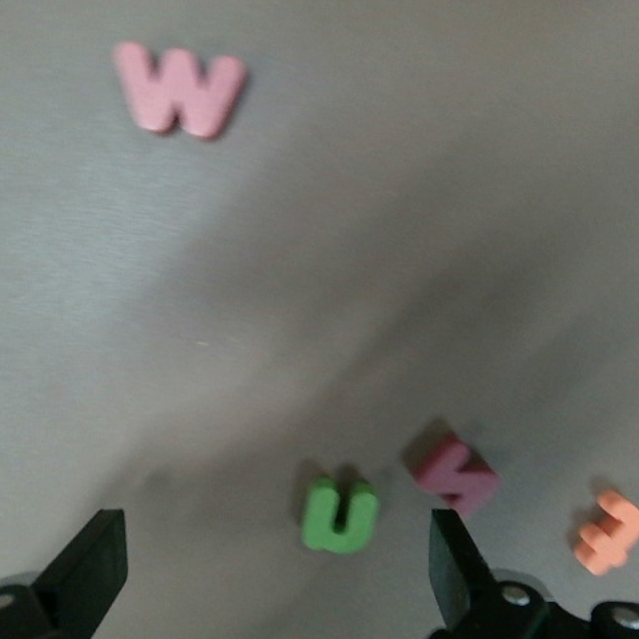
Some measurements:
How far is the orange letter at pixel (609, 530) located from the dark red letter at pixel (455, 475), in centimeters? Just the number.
6.8
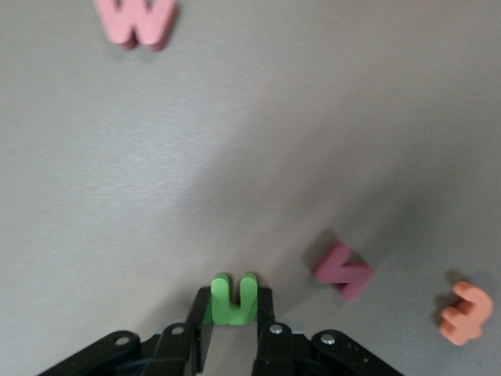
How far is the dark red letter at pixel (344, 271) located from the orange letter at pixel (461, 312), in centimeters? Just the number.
6.7
